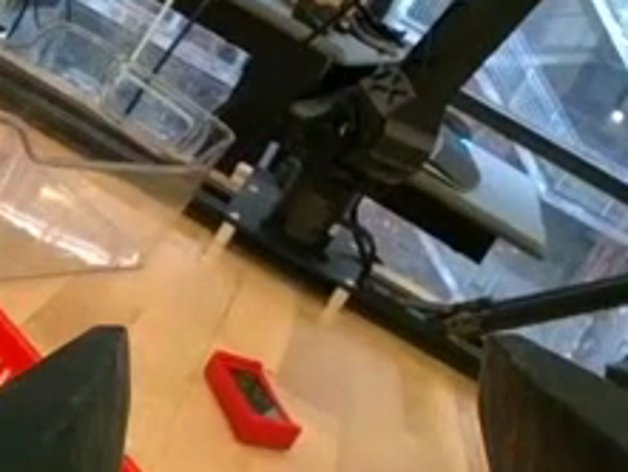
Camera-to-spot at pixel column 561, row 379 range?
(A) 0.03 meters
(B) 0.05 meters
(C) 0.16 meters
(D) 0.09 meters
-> (D) 0.09 meters
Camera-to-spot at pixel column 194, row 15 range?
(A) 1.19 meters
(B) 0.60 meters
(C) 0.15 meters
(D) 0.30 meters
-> (A) 1.19 meters
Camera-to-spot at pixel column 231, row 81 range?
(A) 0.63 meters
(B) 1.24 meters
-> (B) 1.24 meters
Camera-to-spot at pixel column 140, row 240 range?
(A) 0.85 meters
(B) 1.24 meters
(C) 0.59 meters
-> (C) 0.59 meters
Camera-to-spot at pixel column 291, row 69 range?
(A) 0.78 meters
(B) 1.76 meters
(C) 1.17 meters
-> (C) 1.17 meters
